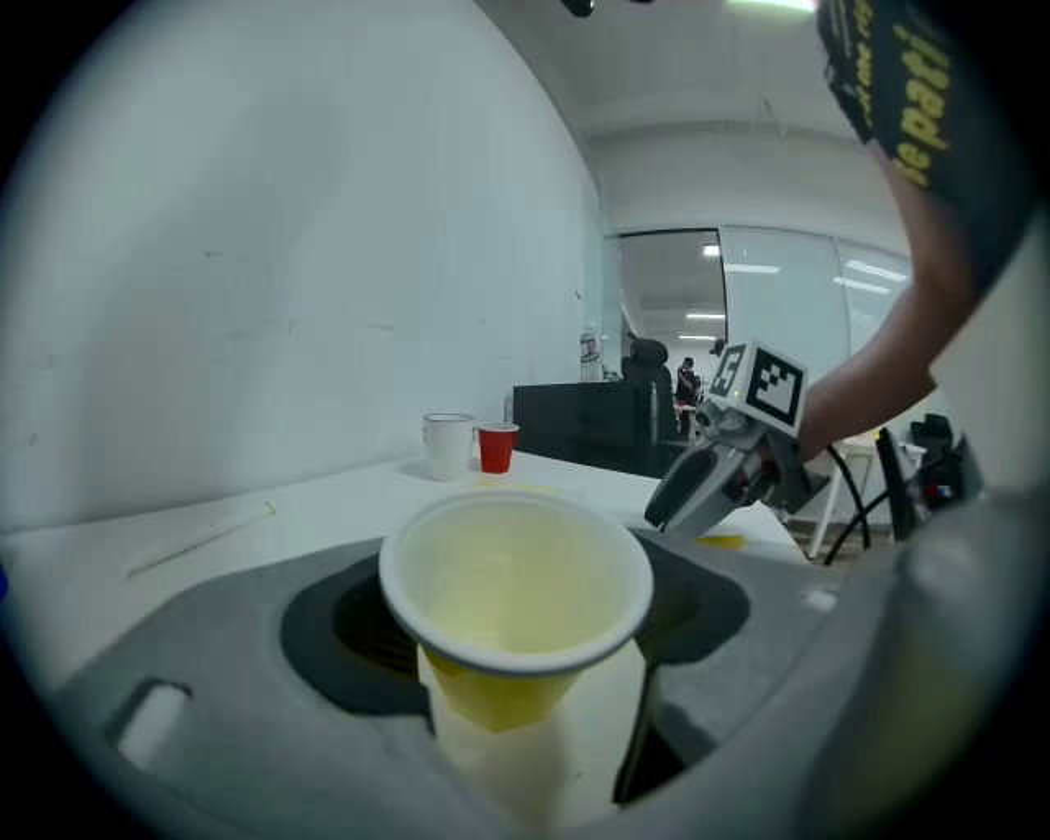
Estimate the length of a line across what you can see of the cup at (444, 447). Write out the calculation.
True size ≈ 6.7 cm
Opposite edges: (425, 447), (471, 447)
Size in the image = 471 - 425 = 46 px
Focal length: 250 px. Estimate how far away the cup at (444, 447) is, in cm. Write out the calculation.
Depth = focal length * true size / size in the image = 250 * 6.7 / 46 = 36.4 cm
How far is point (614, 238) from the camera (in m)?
1.82
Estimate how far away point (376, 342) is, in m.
0.38
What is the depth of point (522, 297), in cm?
76.9
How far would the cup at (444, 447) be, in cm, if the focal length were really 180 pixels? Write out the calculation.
Depth = focal length * true size / size in the image = 180 * 6.7 / 46 = 26.2 cm
